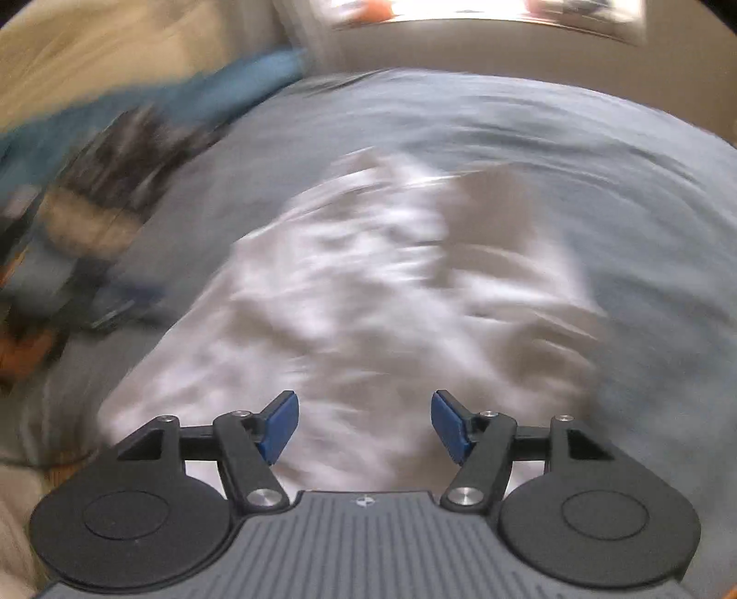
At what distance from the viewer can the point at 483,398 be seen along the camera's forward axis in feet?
0.686

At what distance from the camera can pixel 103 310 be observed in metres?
0.360

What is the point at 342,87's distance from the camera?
0.722m

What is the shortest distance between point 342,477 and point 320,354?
96 millimetres

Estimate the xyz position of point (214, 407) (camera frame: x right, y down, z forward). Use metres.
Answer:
(-0.117, 0.070, 0.243)

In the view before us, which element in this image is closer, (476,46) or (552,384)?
(552,384)

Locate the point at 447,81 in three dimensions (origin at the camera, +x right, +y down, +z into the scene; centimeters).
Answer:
(19.0, -54.3, 64.0)

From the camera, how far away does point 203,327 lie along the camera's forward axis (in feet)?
0.979

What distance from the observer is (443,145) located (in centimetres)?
43.0

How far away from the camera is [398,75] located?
2.369ft

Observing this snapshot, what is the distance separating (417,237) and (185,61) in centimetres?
148.8

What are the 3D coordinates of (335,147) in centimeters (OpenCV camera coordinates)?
(-4.5, -26.1, 48.2)

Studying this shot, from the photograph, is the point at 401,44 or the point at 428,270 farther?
the point at 401,44

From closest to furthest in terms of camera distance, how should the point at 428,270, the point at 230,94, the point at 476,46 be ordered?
the point at 428,270
the point at 230,94
the point at 476,46

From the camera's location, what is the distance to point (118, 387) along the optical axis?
10.78 inches

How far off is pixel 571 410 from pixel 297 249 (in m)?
0.277

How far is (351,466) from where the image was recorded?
20.1cm

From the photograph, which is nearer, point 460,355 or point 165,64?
point 460,355

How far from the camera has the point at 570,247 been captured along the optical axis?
27.5cm

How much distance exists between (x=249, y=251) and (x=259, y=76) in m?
0.897

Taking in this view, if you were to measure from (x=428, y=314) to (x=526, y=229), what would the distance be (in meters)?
0.131

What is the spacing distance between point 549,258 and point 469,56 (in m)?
1.412

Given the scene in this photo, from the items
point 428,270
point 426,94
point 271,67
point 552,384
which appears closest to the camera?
point 552,384
